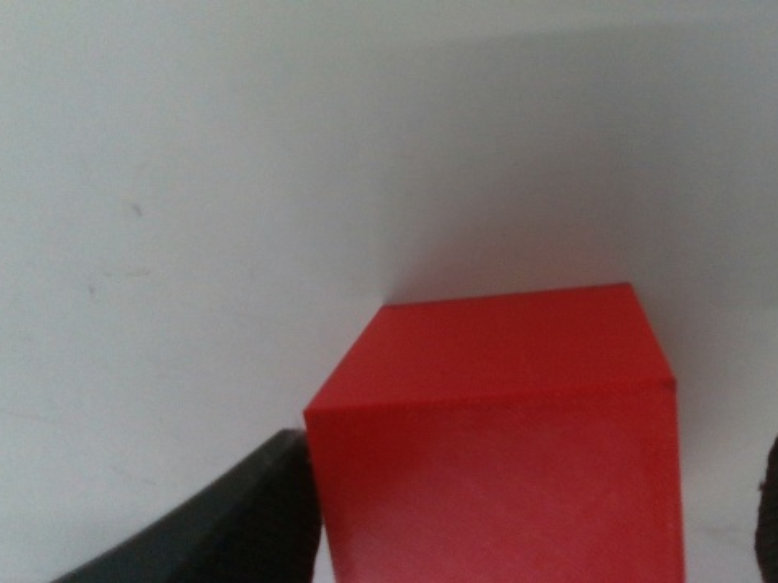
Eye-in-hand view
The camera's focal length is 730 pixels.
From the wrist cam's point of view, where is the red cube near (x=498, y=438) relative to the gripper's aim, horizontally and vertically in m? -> 0.006 m left, 0.016 m up
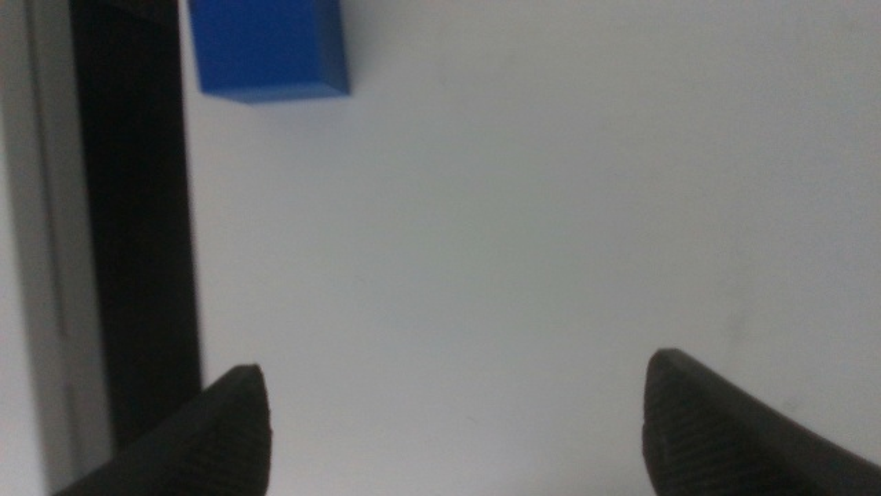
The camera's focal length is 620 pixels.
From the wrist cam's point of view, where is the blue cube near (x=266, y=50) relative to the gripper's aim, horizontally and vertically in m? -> 0.070 m left, 0.057 m up
